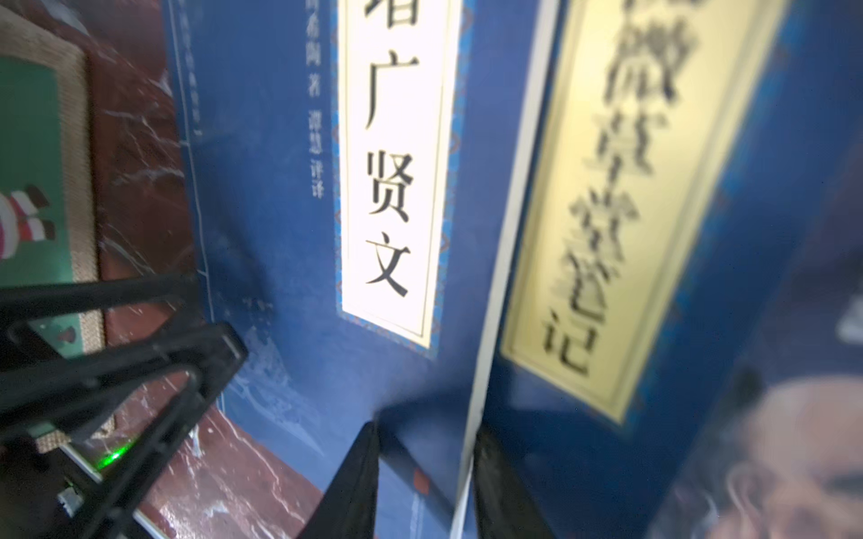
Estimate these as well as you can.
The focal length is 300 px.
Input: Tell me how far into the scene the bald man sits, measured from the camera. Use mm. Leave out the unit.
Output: 74
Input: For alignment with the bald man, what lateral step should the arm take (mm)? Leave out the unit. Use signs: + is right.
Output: +86
